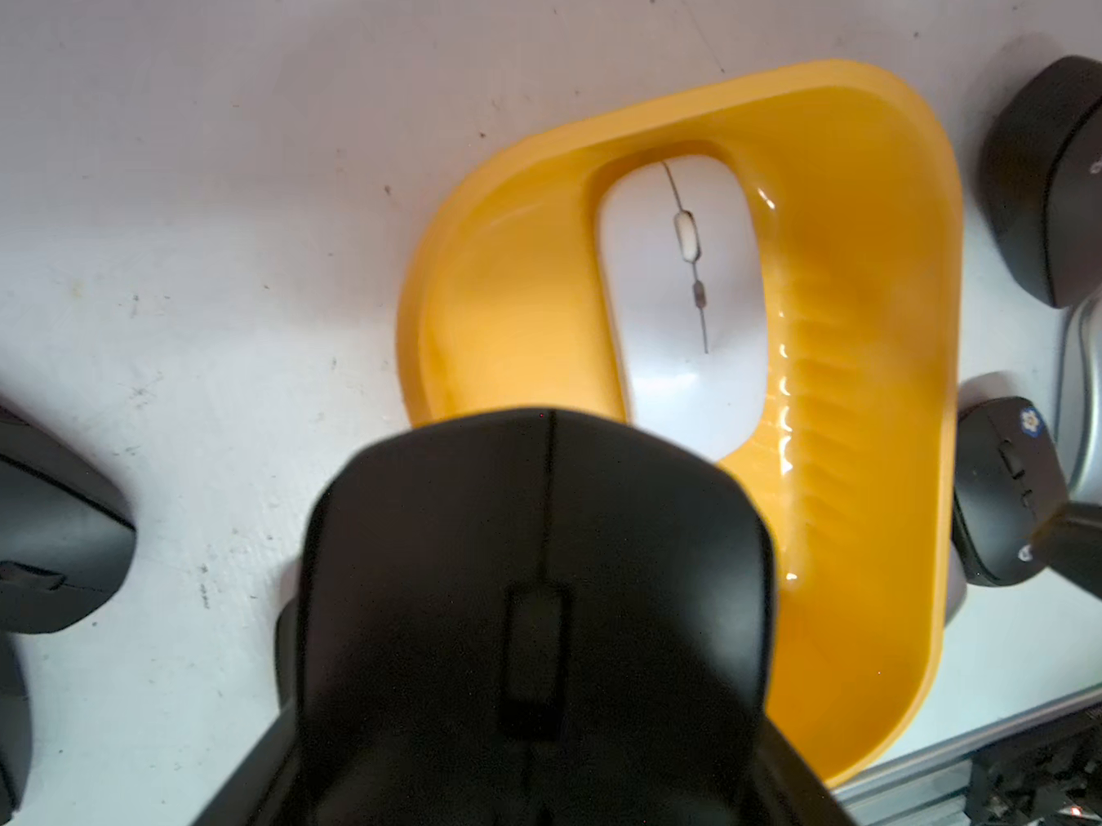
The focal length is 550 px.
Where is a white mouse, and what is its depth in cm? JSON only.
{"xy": [677, 233], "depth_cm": 18.2}
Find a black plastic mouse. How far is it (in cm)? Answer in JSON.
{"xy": [1068, 144], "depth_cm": 20.3}
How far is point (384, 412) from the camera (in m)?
0.201
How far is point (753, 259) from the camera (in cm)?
18.7
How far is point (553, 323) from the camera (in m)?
0.203
